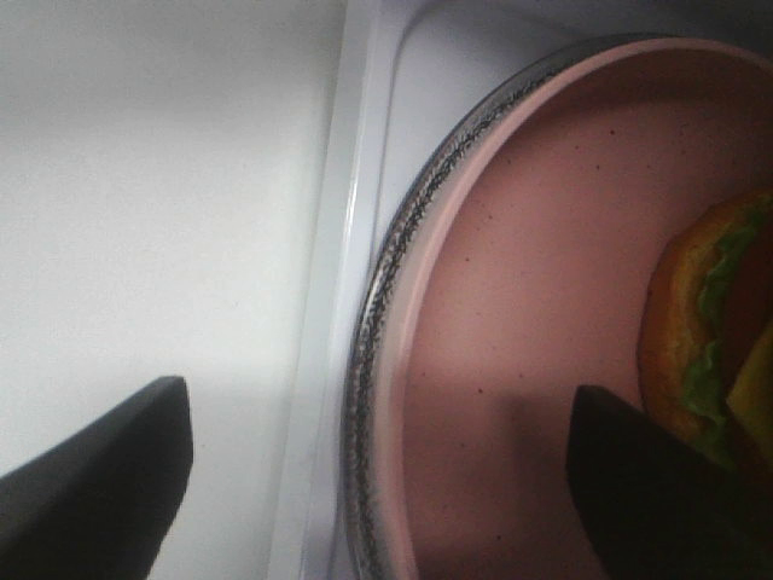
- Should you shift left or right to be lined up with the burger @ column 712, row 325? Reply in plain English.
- The burger @ column 712, row 325? right.
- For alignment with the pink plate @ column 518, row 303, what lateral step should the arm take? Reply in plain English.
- Probably 39 millimetres right.
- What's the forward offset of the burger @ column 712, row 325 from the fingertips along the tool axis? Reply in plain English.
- Estimated 49 millimetres.
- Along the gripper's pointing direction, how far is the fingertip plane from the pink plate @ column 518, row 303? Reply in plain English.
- The pink plate @ column 518, row 303 is 58 millimetres ahead.
